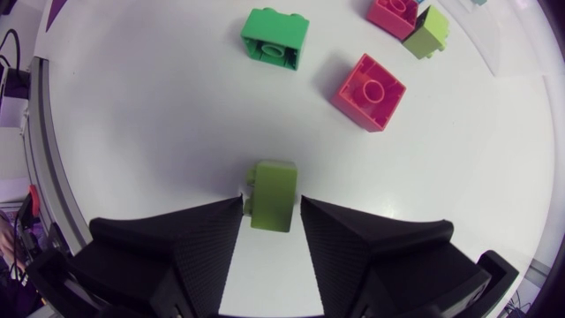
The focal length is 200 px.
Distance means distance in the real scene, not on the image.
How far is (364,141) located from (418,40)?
0.085 metres

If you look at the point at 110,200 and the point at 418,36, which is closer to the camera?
the point at 418,36

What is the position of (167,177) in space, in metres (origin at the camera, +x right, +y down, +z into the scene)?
(-0.075, 0.020, 0.125)

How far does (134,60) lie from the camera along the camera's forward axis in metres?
0.125

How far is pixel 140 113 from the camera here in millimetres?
125

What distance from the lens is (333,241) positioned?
0.077 metres

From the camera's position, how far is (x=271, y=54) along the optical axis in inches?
4.25

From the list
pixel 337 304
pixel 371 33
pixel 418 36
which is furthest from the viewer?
pixel 371 33

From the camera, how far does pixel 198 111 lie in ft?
0.402

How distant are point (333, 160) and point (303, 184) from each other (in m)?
0.023

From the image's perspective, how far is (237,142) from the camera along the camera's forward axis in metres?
0.122

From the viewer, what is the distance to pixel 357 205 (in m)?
0.119

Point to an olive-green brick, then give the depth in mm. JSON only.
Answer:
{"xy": [272, 194], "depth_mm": 91}

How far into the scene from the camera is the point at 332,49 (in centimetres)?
11.7

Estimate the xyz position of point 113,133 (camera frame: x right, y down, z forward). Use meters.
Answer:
(-0.134, -0.012, 0.127)

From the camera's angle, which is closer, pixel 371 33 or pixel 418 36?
pixel 418 36

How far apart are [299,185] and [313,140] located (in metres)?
0.028

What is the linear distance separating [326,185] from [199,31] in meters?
0.139
